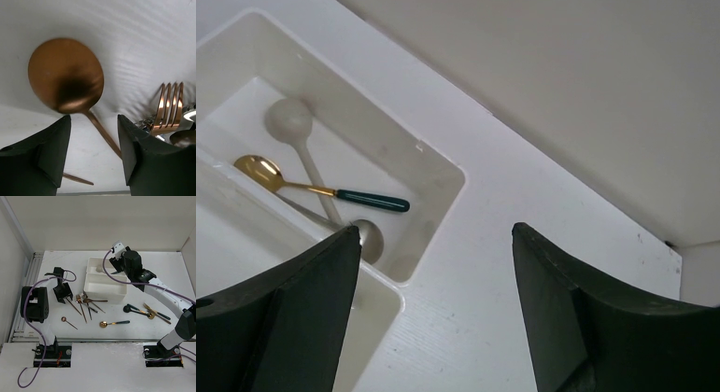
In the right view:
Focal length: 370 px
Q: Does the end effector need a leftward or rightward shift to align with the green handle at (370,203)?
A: To line up with the green handle at (370,203), the gripper must shift left.
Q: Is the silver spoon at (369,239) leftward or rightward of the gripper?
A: To line up with the silver spoon at (369,239), the gripper must shift left.
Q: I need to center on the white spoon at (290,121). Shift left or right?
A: Relative to the end effector, the white spoon at (290,121) falls on the left.
